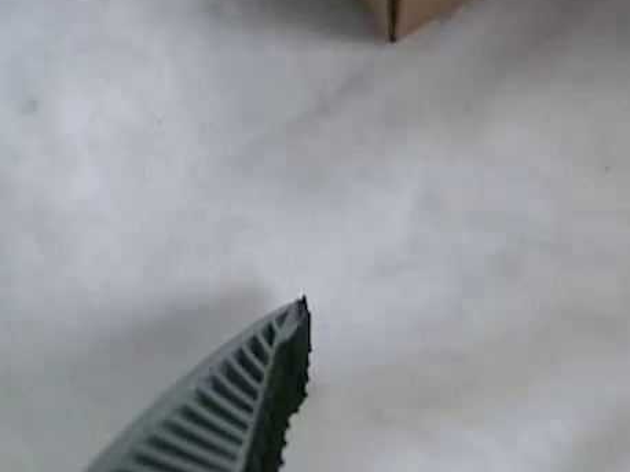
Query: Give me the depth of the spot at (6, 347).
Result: 6.1 inches
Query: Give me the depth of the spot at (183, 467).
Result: 3.4 inches
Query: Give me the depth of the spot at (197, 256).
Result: 6.0 inches
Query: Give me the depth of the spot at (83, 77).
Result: 6.2 inches
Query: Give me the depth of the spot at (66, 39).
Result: 6.2 inches
